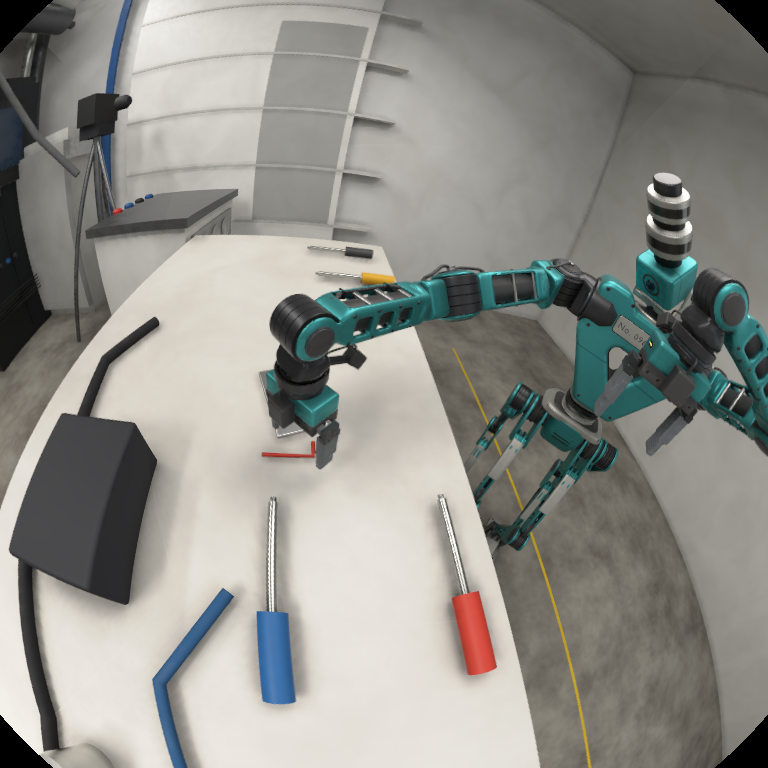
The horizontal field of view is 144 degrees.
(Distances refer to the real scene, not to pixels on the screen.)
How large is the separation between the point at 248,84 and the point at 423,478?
2528mm

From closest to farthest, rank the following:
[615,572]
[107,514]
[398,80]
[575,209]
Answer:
1. [107,514]
2. [615,572]
3. [398,80]
4. [575,209]

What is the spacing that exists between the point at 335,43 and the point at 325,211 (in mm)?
1357

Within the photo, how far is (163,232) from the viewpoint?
3.498 feet

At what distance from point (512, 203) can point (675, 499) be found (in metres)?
2.77

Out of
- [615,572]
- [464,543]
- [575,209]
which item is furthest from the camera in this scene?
[575,209]

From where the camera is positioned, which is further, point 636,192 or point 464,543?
point 636,192

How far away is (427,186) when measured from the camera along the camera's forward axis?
208.7 cm

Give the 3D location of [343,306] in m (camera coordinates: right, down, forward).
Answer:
(-0.045, -0.087, 0.333)

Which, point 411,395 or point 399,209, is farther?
point 399,209

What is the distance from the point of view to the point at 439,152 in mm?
1884

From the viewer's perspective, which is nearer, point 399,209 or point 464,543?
point 464,543

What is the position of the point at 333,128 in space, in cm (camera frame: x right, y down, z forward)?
(-35.2, -178.2, 158.8)

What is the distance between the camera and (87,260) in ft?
4.90

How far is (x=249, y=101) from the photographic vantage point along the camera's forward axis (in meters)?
1.31

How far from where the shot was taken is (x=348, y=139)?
166.4 cm

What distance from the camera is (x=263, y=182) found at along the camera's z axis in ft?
5.85

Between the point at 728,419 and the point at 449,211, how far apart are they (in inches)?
97.03

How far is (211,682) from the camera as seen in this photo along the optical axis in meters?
0.21

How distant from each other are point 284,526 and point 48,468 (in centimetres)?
39.3

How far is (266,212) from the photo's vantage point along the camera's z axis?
76.98 inches

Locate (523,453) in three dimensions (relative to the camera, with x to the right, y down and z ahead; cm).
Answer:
(83.5, 41.6, 166.7)

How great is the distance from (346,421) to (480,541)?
0.33 meters
